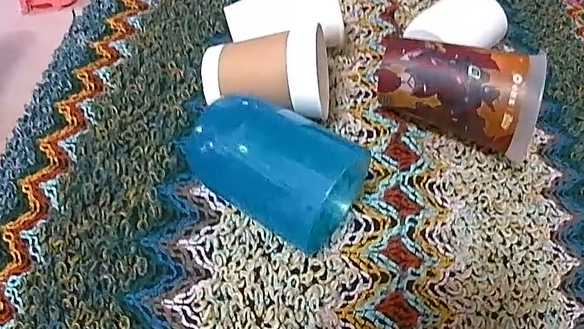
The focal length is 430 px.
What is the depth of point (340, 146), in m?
0.23
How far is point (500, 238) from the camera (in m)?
0.28
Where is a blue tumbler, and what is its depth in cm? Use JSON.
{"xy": [296, 177], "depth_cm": 22.7}
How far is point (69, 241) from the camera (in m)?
0.26
